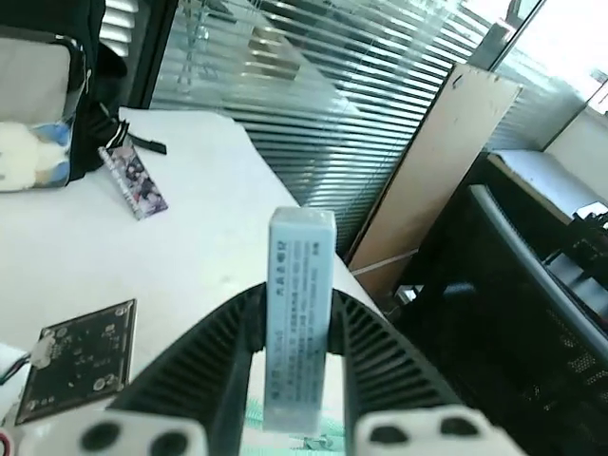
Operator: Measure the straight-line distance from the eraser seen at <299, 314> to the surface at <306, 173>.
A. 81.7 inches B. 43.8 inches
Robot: B
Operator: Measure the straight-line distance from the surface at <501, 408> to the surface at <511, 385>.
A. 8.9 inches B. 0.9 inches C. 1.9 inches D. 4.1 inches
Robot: C
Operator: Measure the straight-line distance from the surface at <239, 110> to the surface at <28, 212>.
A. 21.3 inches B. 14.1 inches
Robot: A
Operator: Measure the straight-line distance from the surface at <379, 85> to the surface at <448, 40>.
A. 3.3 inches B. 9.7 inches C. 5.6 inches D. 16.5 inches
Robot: B
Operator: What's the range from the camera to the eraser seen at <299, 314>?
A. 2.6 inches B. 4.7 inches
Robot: B
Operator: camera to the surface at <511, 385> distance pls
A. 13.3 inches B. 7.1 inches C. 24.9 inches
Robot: C
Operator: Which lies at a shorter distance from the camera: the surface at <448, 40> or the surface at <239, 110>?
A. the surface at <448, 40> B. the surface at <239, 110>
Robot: B
